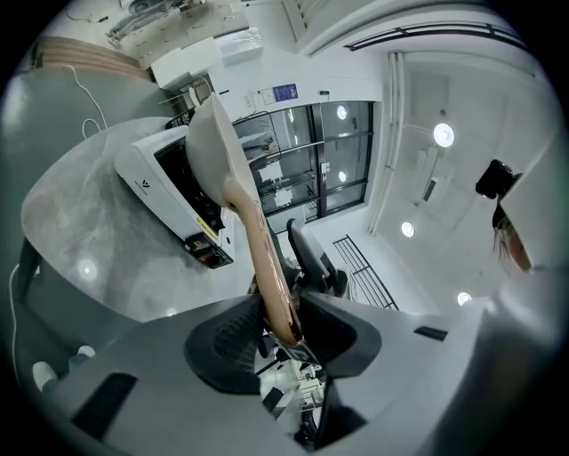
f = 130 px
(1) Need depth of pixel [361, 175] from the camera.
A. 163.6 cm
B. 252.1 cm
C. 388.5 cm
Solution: C.
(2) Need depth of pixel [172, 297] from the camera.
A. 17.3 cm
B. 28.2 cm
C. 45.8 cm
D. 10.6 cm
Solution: A.
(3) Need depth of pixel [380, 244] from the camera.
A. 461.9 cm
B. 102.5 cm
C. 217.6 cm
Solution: A.
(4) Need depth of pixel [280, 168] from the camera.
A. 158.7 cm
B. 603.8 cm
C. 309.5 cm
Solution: C.
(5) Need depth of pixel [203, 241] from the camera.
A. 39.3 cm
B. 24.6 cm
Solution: B.
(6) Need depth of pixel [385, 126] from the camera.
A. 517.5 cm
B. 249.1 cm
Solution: B.
